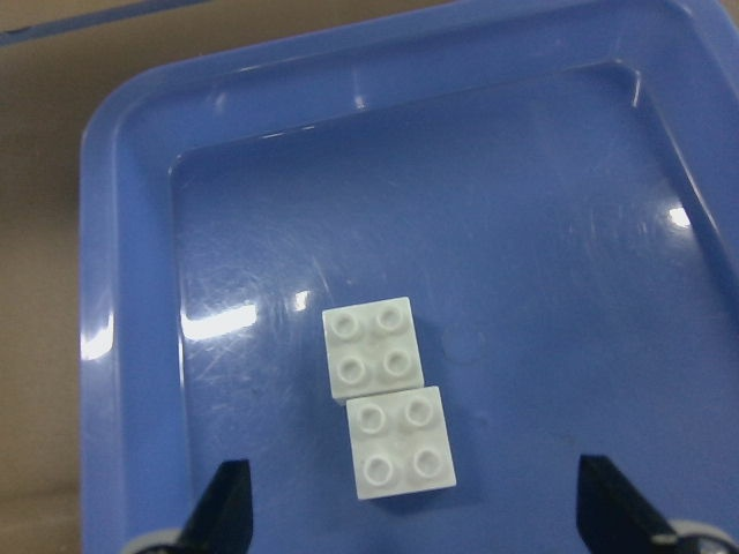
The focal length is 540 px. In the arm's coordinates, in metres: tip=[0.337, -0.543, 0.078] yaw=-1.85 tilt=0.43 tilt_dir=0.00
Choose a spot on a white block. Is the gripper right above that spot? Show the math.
White block: pixel (401, 455)
Going straight down, the gripper lands at: (420, 464)
Gap right in the picture: about -0.007 m
Gap up in the picture: about 0.003 m
Picture right, in the arm's axes = (cos(yaw), sin(yaw)) = (cos(-1.85), sin(-1.85)) = (-0.276, -0.961)
Picture up, in the arm's axes = (-sin(yaw), cos(yaw)) = (0.961, -0.276)
Move = gap right * picture right + gap up * picture up = -0.007 * (-0.276, -0.961) + 0.003 * (0.961, -0.276) = (0.005, 0.006) m
New position = tip + move = (0.337, -0.543) + (0.005, 0.006) = (0.342, -0.537) m
Distance to move = sqrt(0.005^2 + 0.006^2) = 0.008 m
Lined up (within 0.02 m)? 0.008 < 0.02, so yes
